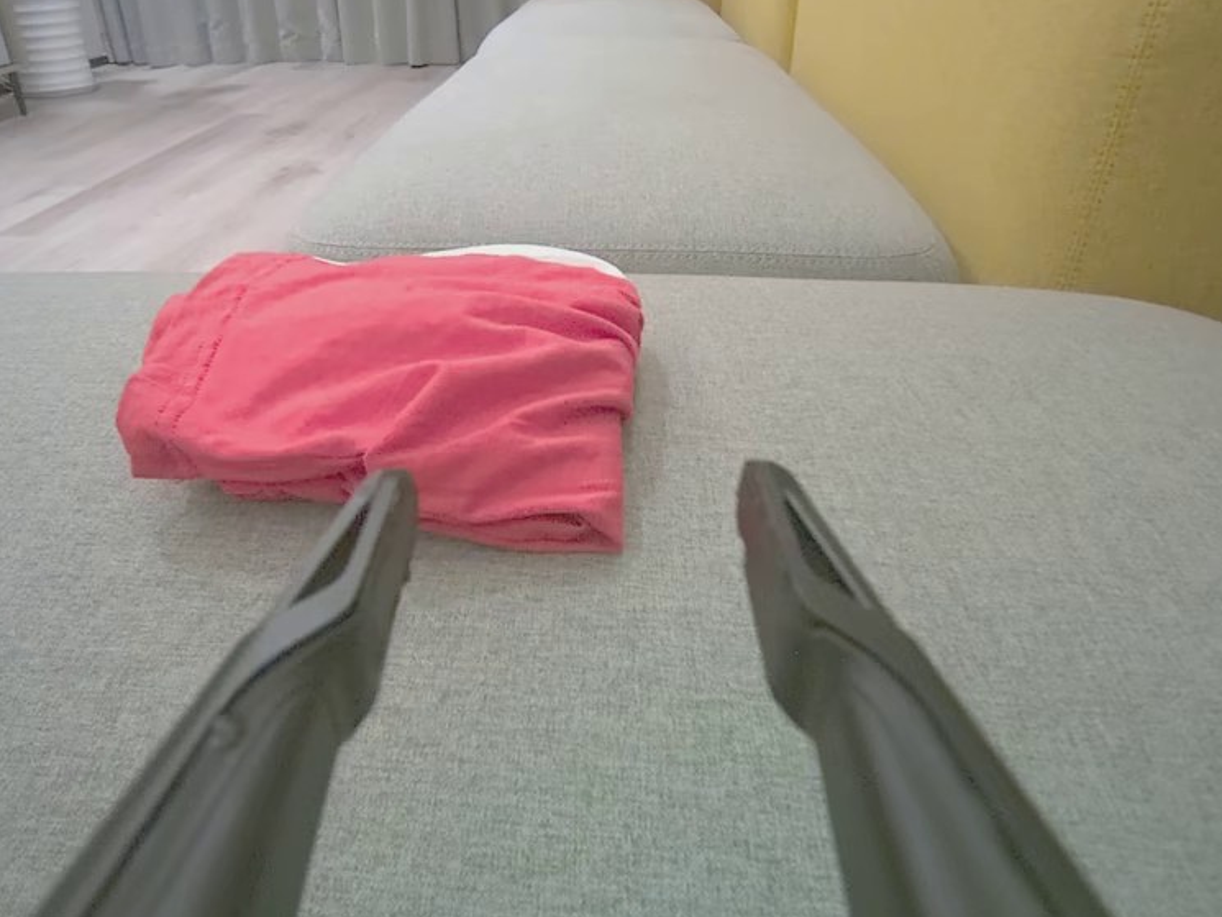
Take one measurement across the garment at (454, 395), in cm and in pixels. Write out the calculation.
Actual size ≈ 15.9 cm
Endpoints: (142, 361), (626, 414)
Size in the image = √((626 - 142)² + (414 - 361)²) = 487 px
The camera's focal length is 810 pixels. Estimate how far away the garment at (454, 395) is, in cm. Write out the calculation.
Distance from the camera = focal length · actual size / size in the image = 810 · 15.9 / 487 = 26.4 cm
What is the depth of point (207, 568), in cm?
23.6
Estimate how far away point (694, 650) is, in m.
0.213
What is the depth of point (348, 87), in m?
3.074
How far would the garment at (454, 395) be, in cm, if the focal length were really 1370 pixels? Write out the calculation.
Distance from the camera = focal length · actual size / size in the image = 1370 · 15.9 / 487 = 44.7 cm
